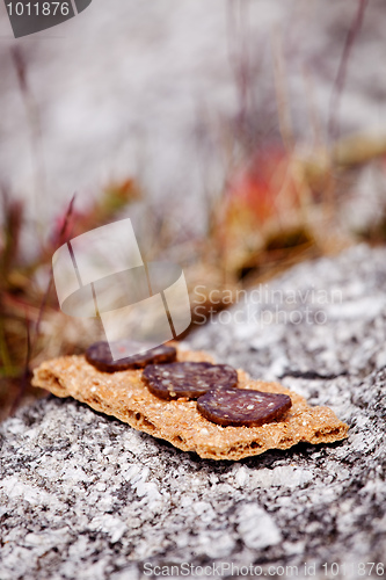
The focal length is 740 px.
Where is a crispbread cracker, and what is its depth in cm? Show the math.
Location: (186, 412)
Edge pixels: (33, 379), (343, 437)
Size in pixels = √((343 - 33)² + (437 - 379)²) = 315 px
True size ≈ 10.4 cm
Distance = focal length · true size / size in pixels = 740 · 10.4 / 315 = 24.4 cm
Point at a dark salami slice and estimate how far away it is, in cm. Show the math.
Location: (188, 378)
Edge pixels: (144, 381), (237, 376)
Size in pixels = √((237 - 144)² + (381 - 376)²) = 93 px
True size ≈ 3.3 cm
Distance = focal length · true size / size in pixels = 740 · 3.3 / 93 = 26.3 cm
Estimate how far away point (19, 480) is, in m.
0.24
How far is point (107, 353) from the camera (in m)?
0.28
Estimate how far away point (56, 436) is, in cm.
25.6
